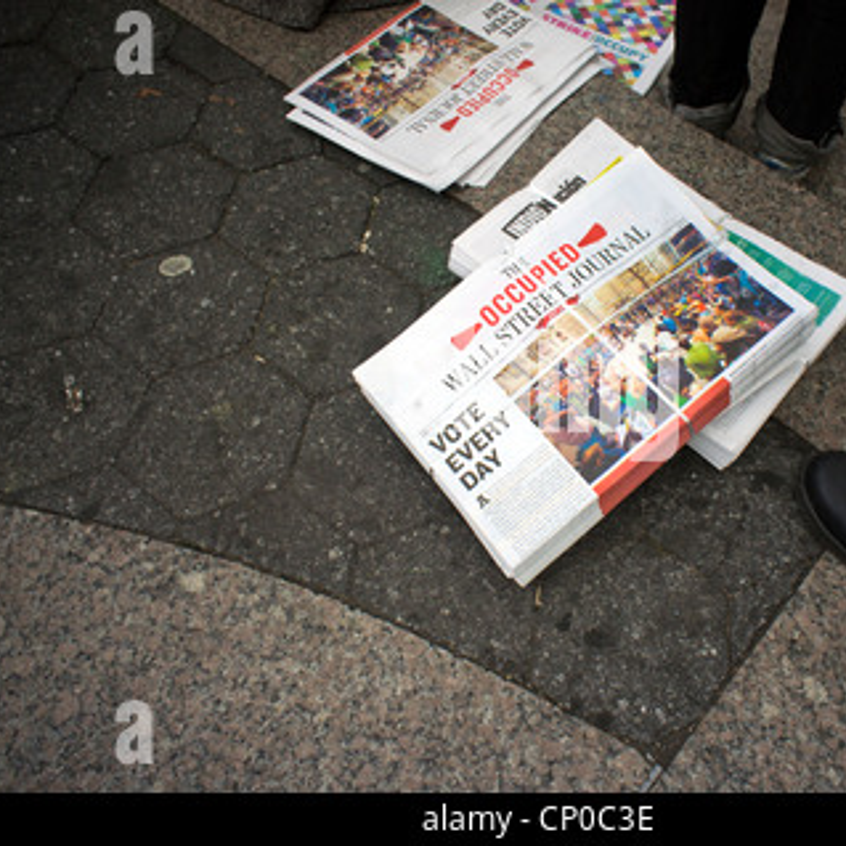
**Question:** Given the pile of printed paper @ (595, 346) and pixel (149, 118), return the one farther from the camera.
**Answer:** pixel (149, 118)

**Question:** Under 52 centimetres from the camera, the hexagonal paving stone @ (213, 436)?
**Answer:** nope

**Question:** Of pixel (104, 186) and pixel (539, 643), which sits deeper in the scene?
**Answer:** pixel (104, 186)

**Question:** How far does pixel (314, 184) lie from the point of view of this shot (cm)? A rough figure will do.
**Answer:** 92 centimetres

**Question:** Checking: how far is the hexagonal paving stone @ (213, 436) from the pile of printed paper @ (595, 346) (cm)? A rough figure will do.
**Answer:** 37 centimetres

